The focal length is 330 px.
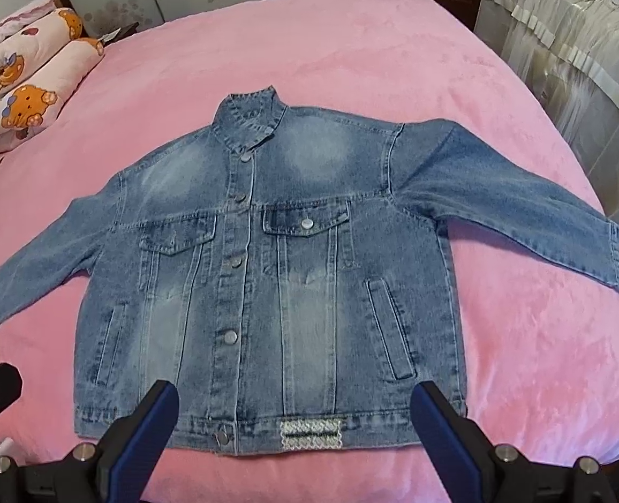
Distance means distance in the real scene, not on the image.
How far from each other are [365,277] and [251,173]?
255 mm

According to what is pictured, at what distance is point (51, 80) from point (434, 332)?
4.977ft

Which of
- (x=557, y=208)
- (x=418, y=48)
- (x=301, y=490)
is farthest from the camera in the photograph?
(x=418, y=48)

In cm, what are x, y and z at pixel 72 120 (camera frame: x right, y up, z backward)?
(-80.0, 48.6, -84.7)

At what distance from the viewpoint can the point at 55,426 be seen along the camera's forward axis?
0.34m

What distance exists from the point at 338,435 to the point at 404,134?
1.525 feet

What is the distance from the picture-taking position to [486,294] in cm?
37.8

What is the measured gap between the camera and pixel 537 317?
352 mm

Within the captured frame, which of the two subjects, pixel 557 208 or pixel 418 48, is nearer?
pixel 557 208

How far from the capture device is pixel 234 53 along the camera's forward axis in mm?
829

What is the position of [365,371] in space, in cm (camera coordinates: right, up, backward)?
(6.3, -13.1, -34.1)

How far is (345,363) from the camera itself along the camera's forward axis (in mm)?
349

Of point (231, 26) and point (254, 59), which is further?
point (231, 26)

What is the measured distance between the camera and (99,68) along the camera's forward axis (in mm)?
1089

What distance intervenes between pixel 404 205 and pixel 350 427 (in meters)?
0.30

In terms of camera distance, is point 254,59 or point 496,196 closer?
point 496,196

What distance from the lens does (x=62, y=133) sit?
80.7 cm

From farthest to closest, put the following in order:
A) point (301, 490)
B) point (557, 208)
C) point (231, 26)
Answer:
point (231, 26)
point (557, 208)
point (301, 490)

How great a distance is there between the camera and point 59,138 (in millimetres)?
793

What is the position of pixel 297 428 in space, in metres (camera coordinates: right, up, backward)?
(-0.012, -0.189, -0.315)

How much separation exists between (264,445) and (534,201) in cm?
51.7

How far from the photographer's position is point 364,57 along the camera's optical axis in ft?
2.32

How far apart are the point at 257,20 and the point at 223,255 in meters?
1.02
